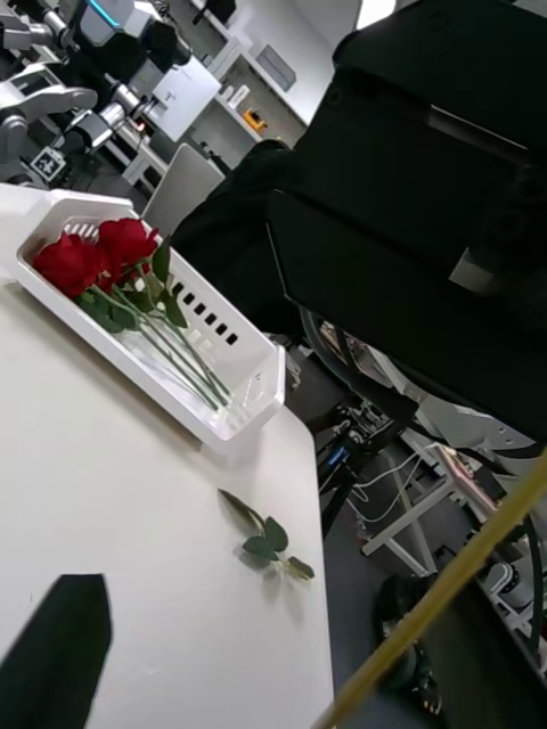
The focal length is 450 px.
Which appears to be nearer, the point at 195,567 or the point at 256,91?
the point at 195,567

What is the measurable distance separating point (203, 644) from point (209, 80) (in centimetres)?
285.7

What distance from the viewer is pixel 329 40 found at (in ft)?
16.376

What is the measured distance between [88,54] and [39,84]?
0.767ft

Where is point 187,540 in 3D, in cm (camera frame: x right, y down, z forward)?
(-8.1, 17.1, 43.4)

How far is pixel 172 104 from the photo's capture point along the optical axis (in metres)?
2.539

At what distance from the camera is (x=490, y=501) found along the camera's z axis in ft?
8.033

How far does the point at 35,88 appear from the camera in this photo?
5.514 feet

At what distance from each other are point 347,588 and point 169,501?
2039 mm

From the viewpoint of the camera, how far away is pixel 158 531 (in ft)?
1.353

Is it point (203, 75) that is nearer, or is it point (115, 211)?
point (115, 211)

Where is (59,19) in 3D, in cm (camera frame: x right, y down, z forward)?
(-85.8, -140.5, 179.6)

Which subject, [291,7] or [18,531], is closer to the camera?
[18,531]

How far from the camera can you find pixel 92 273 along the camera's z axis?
52.4cm

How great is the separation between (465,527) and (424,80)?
218.65 inches

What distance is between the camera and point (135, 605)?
33.7 cm

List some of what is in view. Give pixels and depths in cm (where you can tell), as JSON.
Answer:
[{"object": "red flowers", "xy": [98, 256], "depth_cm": 55.4}, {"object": "thin stem", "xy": [445, 594]}]

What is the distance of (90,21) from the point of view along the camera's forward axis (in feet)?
5.535
